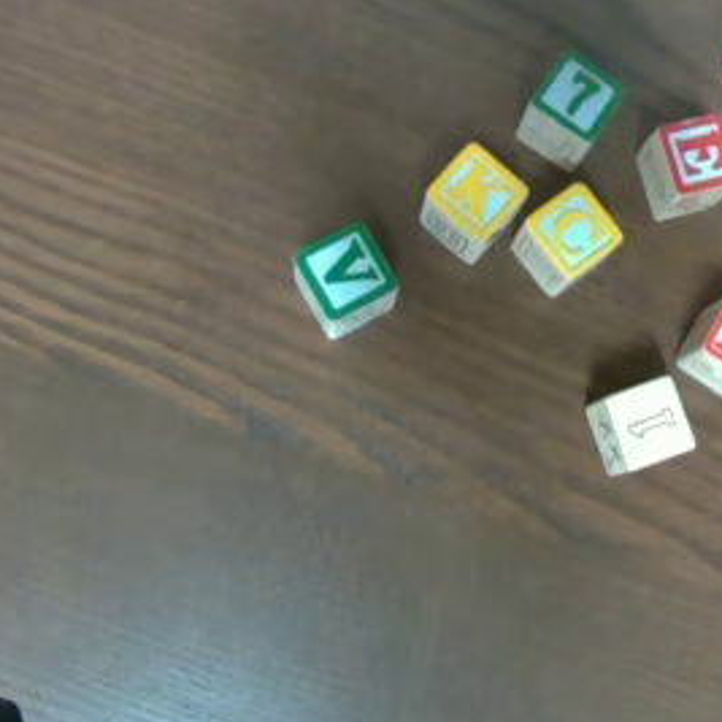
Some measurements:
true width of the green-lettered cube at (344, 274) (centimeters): 3.3
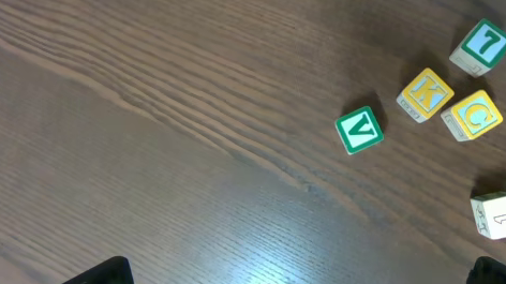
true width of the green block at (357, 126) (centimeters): 3.1
